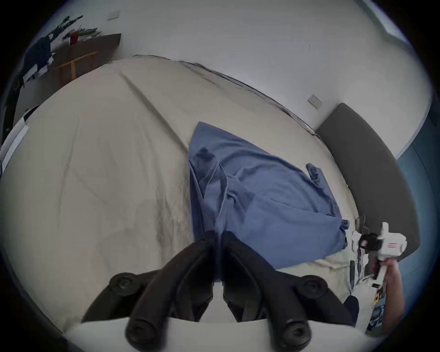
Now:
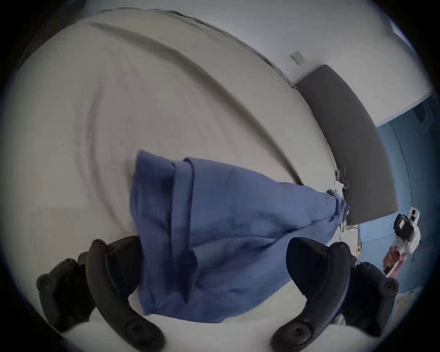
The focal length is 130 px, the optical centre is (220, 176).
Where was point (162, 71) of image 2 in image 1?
[169, 154]
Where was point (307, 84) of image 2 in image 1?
[327, 129]
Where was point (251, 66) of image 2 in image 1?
[261, 126]
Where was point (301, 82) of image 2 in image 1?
[321, 127]
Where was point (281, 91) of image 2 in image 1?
[292, 146]
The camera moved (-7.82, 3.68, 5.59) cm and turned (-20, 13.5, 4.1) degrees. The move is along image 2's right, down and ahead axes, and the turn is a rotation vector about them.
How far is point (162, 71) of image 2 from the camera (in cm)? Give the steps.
Same point in image 1: (169, 154)
Lens distortion: too large to triangulate
Estimated depth ≈ 13.1 cm
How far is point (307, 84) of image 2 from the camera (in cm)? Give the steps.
Same point in image 1: (327, 129)
Lens distortion: too large to triangulate
Estimated depth ≈ 94.3 cm
